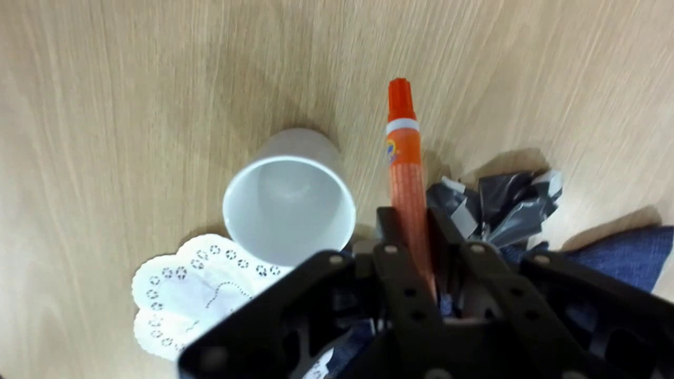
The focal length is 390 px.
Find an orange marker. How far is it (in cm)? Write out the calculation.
Location: (403, 138)
Edges: (390, 190), (423, 187)
Span in pixels = √((423 − 390)² + (190 − 187)²) = 33 px
Physical span ≈ 1.4 cm
Depth = focal length × physical span ÷ span in pixels = 390 × 1.4 ÷ 33 = 16.5 cm
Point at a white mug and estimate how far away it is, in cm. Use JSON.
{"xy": [288, 207], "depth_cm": 35.0}
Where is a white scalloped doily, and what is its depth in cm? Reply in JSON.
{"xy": [192, 285], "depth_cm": 41.0}
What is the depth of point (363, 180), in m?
0.364
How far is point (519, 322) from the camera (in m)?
0.086
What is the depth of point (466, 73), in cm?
31.9
